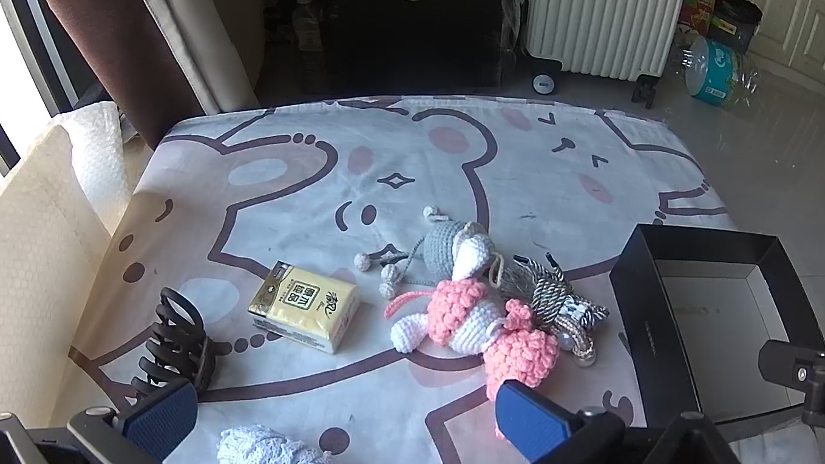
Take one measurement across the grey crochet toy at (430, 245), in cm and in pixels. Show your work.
Real size ≈ 8.7 cm
Edges: (382, 268), (478, 224)
Apparent size = sqrt((478 - 382)^2 + (268 - 224)^2) = 106 px
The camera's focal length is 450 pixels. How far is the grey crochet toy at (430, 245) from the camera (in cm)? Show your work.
Depth = focal length * real size / apparent size = 450 * 8.7 / 106 = 36.9 cm
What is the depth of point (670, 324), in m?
0.258
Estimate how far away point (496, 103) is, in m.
0.516
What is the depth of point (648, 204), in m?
0.417
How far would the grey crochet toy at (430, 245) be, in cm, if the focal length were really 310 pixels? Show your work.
Depth = focal length * real size / apparent size = 310 * 8.7 / 106 = 25.4 cm
